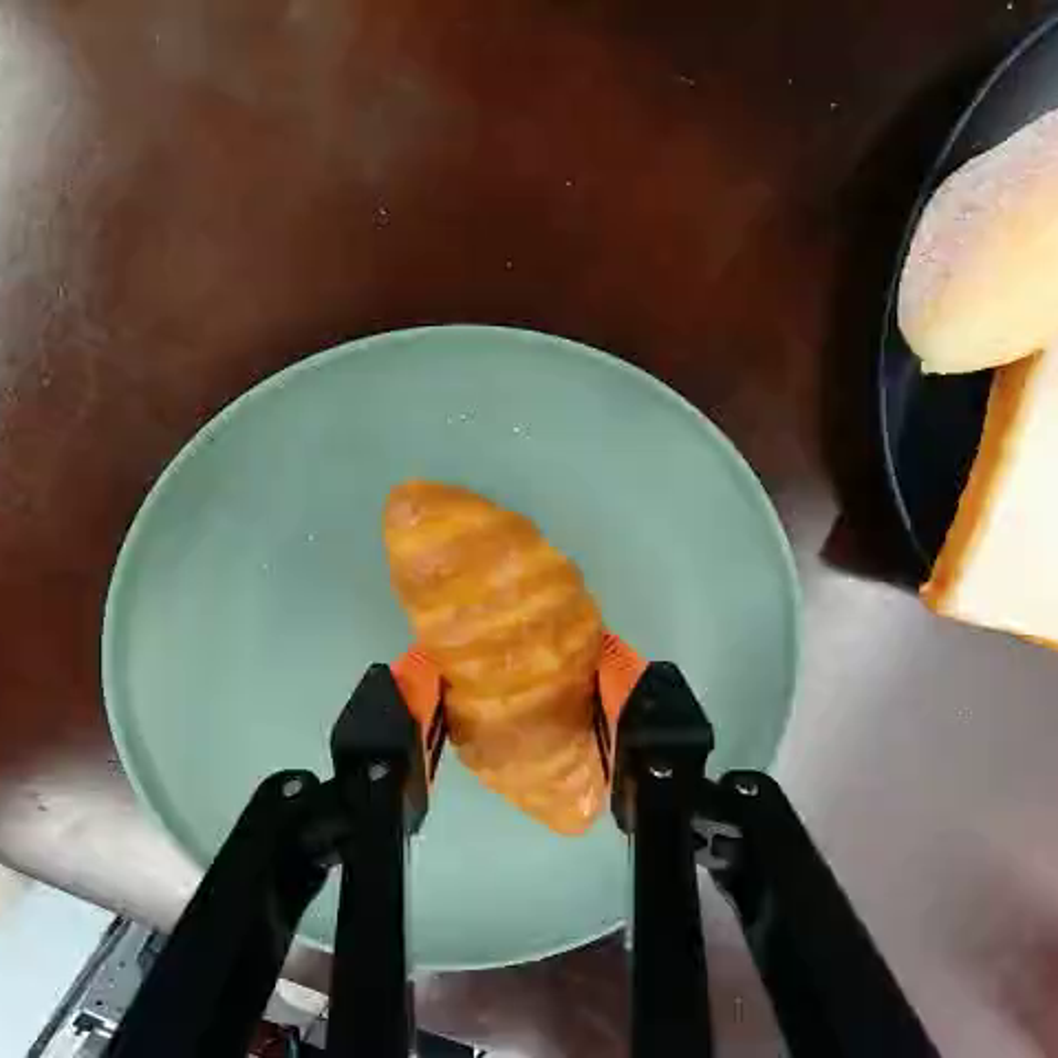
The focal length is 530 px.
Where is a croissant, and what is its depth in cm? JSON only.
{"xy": [503, 616], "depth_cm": 14.9}
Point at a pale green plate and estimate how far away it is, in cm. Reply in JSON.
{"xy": [247, 616], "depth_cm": 19.5}
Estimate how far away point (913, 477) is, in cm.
20.6
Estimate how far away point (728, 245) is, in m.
0.187
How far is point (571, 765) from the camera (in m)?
0.161
